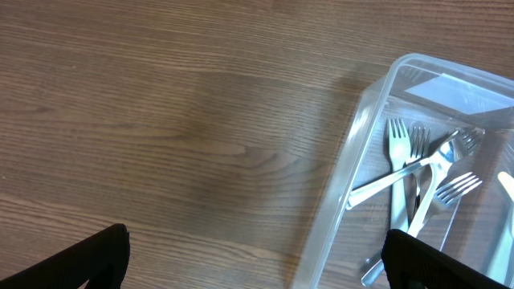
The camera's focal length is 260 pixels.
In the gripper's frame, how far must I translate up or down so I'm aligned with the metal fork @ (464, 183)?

Go 11.3 cm down.

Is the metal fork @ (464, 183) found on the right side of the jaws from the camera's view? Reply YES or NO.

YES

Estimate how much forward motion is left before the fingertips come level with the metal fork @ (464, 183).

Estimated 20.0 cm.

